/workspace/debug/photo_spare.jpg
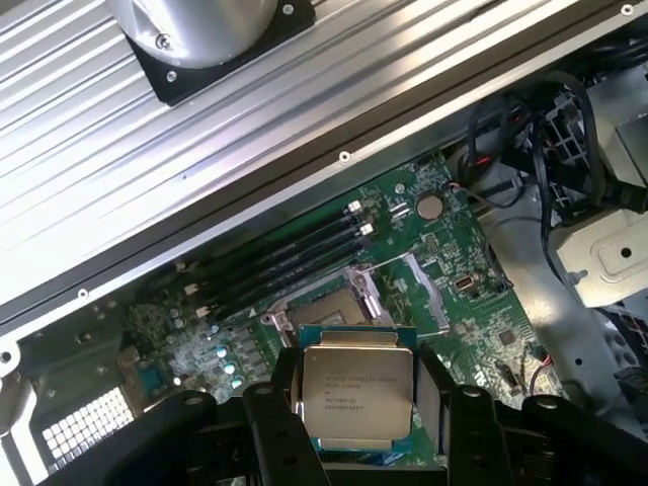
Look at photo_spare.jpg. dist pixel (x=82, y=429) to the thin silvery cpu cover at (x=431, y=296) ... 26 centimetres
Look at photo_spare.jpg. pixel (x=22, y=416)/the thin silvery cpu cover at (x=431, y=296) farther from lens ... the thin silvery cpu cover at (x=431, y=296)
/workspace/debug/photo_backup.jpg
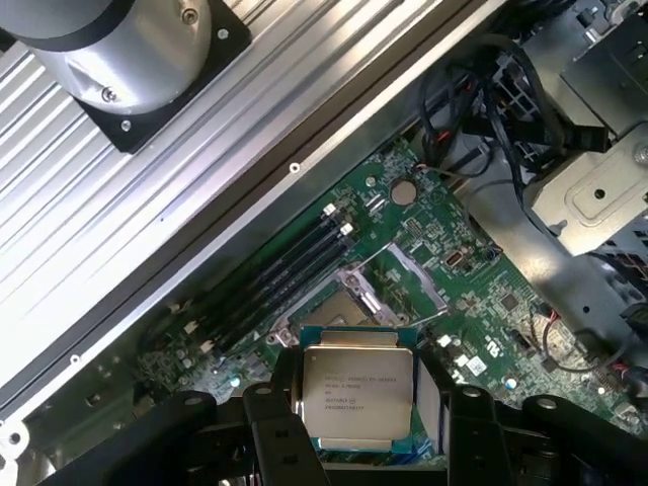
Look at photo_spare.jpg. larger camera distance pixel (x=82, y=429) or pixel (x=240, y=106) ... pixel (x=240, y=106)
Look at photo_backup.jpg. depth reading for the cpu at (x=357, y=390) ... 14 centimetres
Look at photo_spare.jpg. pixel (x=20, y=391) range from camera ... 20 centimetres
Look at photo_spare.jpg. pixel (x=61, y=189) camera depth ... 37 centimetres
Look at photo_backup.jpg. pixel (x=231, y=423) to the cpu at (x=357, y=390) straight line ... 5 centimetres
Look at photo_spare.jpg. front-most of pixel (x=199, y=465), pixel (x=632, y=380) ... pixel (x=199, y=465)
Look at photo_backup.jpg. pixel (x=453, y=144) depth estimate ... 34 centimetres
